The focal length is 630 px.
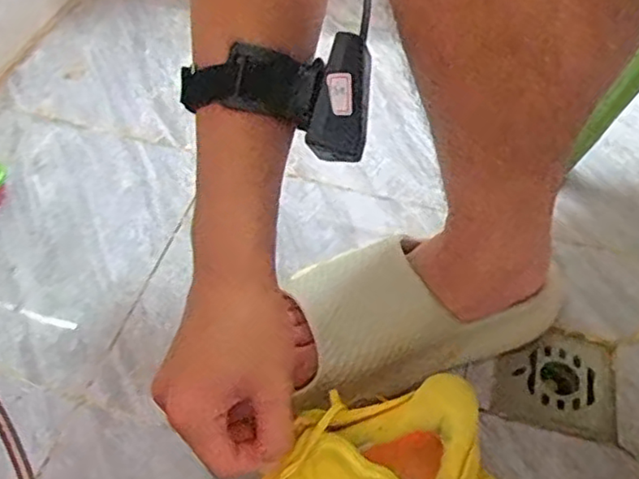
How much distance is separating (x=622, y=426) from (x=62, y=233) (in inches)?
21.64

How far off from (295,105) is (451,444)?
0.235 m

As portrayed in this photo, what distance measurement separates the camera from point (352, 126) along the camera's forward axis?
1.186ft

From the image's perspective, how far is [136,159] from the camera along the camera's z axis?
71.1cm

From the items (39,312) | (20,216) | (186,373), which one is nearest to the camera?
(186,373)

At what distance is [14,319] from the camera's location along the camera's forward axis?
56.0 cm

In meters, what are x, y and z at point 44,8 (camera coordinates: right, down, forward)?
(-0.390, -0.327, 0.879)

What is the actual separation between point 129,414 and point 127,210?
23.2 centimetres

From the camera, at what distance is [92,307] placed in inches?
22.87

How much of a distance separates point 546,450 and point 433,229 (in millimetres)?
248

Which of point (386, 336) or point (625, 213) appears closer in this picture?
point (386, 336)

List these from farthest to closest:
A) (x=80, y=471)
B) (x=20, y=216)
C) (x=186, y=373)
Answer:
1. (x=20, y=216)
2. (x=80, y=471)
3. (x=186, y=373)

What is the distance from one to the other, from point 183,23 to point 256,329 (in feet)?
2.193

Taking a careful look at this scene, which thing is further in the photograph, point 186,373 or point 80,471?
point 80,471

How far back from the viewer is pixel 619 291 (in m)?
0.627

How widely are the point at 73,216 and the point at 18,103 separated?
21.7cm

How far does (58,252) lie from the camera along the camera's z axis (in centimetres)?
61.9

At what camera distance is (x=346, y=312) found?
0.502m

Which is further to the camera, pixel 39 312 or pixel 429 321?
pixel 39 312

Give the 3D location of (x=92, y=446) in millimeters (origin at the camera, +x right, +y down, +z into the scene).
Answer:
(-181, 165, 496)

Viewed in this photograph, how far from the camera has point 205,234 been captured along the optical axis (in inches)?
14.64

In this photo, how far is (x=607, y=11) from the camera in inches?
11.31

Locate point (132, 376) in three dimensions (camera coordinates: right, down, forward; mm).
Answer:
(-161, 118, 538)
